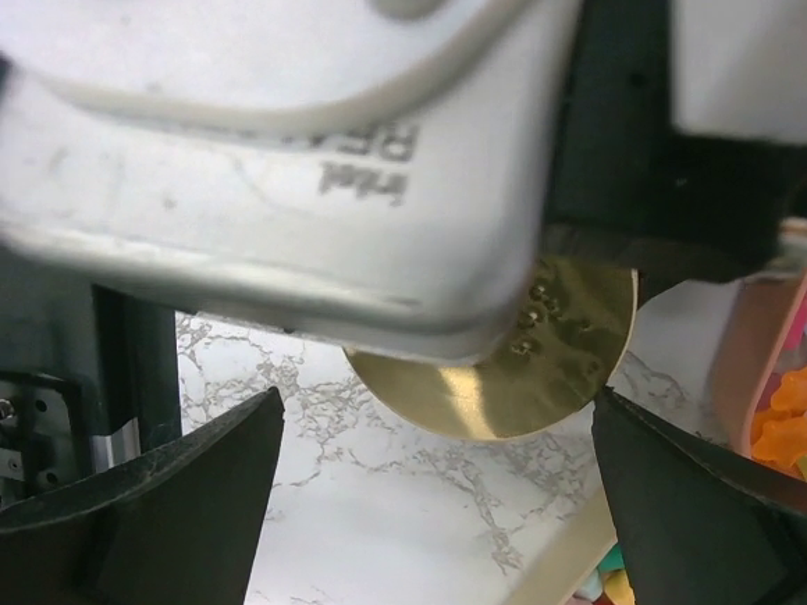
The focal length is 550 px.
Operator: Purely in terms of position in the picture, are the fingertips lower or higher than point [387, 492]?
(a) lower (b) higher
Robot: (b) higher
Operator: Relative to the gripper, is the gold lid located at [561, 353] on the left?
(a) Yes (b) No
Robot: (b) No
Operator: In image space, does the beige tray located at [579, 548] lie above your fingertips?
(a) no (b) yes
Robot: (a) no
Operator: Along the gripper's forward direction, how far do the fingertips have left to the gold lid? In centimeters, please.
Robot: 0.9 centimetres.
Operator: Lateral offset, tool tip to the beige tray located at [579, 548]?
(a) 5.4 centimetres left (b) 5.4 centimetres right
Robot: (b) 5.4 centimetres right
